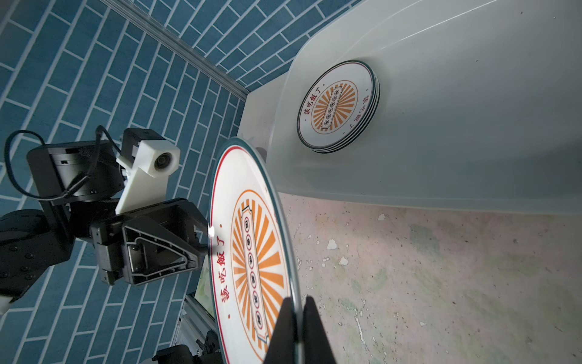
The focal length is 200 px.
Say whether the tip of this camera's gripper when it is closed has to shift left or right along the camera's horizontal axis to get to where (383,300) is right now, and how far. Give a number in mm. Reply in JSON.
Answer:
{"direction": "right", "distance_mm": 127}

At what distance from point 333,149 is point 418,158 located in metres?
0.14

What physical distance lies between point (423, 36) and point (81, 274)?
89.5 cm

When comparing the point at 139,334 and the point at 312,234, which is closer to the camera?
the point at 312,234

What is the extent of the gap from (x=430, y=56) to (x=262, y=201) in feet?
1.22

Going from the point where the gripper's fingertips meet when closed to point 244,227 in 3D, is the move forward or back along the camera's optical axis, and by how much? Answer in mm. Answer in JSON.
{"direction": "forward", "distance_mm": 75}

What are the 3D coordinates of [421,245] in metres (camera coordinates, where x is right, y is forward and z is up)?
(0.171, 0.280, -0.071)

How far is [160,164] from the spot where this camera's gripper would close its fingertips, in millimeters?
185

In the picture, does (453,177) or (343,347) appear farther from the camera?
(343,347)

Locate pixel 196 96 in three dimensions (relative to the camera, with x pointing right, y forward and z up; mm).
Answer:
(-343, 706, 302)

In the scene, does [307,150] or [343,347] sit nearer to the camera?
[343,347]

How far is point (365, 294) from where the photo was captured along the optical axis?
31.2 cm

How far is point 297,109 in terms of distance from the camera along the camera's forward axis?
0.47m

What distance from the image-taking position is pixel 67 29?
19.49 inches

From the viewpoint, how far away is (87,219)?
22.9 cm

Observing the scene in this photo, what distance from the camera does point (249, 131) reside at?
700 mm

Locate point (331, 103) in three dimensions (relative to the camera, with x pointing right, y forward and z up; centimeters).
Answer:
(7.5, 42.4, 16.8)

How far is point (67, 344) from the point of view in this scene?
50.3cm

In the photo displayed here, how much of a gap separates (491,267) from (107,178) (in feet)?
1.44

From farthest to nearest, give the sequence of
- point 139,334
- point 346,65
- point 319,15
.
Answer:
point 139,334 → point 319,15 → point 346,65

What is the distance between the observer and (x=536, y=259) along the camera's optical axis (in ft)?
0.69

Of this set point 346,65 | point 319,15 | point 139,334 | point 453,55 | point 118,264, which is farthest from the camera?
point 139,334

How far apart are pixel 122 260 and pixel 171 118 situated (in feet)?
1.92

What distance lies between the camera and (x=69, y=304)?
1.650 feet

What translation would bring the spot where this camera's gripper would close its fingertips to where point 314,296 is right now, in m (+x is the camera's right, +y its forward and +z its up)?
(0.034, 0.274, -0.129)

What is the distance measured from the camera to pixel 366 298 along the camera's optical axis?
31.0 centimetres

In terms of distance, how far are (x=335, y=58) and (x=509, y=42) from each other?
0.907 feet
